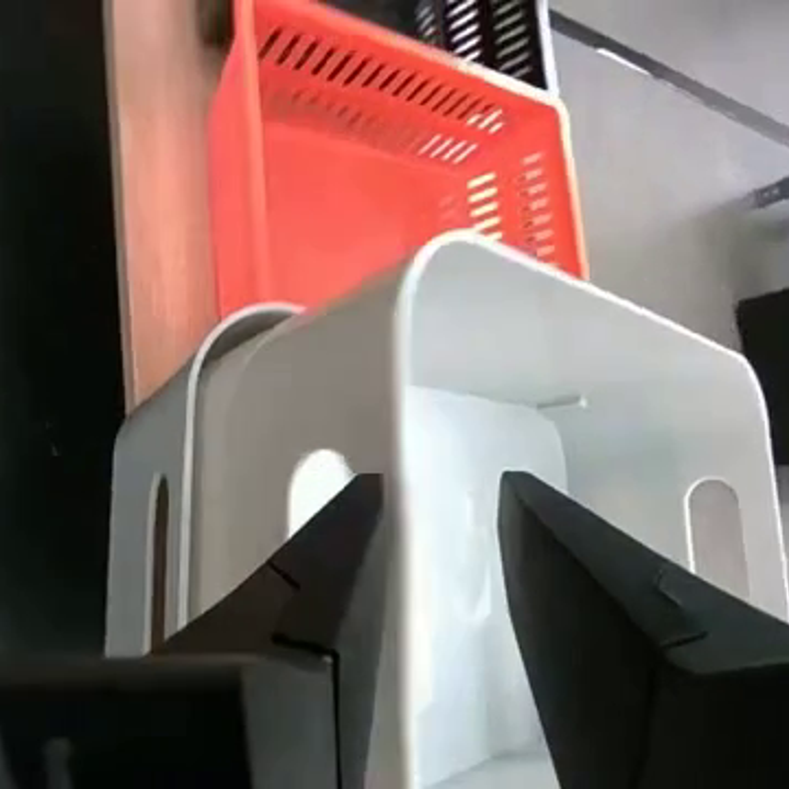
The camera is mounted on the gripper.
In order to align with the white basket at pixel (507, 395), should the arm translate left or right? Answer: Hmm, right.
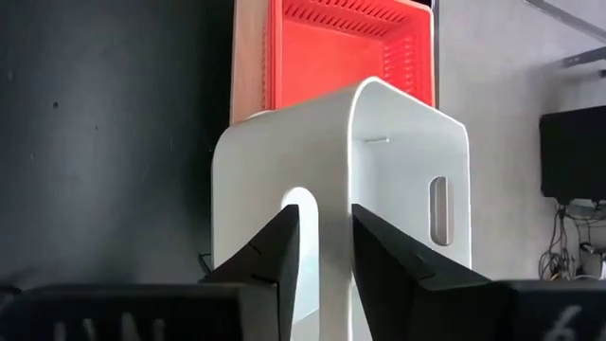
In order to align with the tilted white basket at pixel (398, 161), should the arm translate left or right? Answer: Hmm, right.
